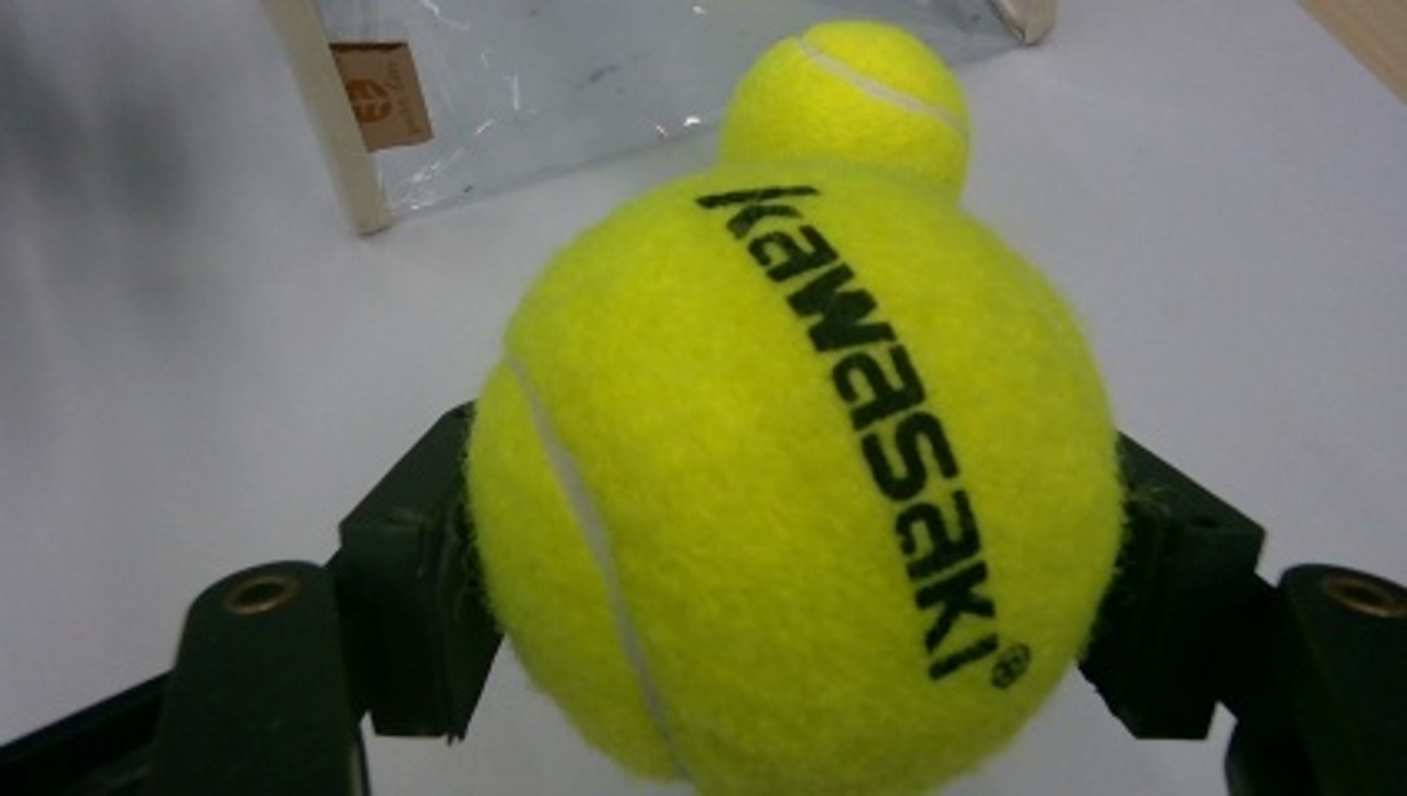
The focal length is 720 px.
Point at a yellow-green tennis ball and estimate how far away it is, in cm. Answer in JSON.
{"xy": [794, 482], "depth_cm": 5.3}
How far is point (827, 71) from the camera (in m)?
0.166
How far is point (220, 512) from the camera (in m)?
0.181
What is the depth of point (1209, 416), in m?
0.210
